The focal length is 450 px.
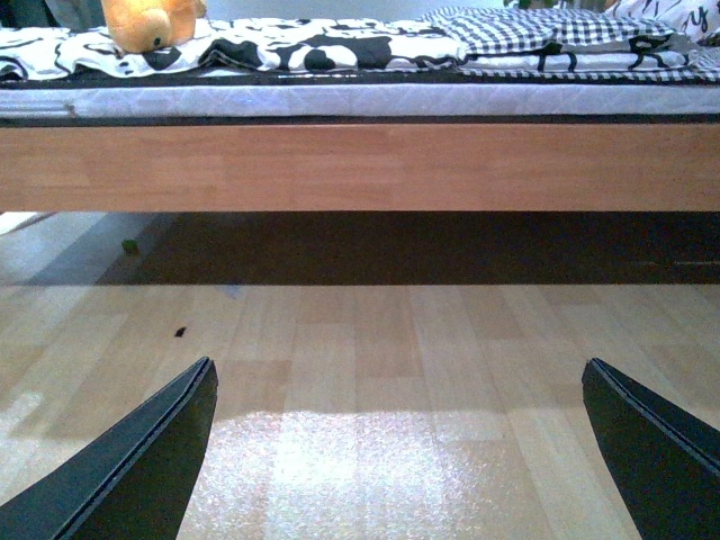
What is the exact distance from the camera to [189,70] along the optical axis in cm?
88.9

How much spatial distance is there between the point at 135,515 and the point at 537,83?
96.5cm

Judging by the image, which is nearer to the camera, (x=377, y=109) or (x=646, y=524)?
(x=646, y=524)

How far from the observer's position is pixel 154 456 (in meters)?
0.08

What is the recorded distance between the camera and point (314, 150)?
0.85 m

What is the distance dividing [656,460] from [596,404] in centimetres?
1.7

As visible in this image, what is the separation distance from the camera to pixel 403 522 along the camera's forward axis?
622 millimetres

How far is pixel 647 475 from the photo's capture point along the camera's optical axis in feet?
0.27

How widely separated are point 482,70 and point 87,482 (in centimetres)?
97.0

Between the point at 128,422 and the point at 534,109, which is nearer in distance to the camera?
the point at 128,422

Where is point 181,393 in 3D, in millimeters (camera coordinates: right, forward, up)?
(-35, 87, -23)

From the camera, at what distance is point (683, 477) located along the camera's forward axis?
0.07 metres

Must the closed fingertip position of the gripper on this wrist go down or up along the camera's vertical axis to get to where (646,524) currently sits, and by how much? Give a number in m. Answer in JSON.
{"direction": "down", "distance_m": 0.024}

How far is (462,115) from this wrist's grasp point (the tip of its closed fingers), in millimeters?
843

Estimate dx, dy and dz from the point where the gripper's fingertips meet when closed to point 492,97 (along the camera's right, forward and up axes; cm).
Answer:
(23.9, 72.9, 35.3)

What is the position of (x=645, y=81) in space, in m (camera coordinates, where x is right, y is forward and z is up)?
(0.540, 0.838, 0.366)

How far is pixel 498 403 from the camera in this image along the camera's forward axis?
79.8cm

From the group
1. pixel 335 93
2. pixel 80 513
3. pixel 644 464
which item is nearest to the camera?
pixel 80 513

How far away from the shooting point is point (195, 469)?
0.09m

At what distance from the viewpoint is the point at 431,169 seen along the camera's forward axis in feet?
2.85

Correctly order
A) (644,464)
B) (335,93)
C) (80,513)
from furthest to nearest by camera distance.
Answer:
(335,93) > (644,464) > (80,513)

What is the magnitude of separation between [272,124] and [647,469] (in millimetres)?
870

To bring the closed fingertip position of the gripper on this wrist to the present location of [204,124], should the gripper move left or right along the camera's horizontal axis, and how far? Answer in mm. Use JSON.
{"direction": "left", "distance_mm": 304}

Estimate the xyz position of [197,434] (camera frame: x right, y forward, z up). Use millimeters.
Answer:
(-33, 91, -33)

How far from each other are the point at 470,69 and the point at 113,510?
96.8 centimetres

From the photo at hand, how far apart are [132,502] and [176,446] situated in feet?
0.04

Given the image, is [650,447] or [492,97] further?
[492,97]
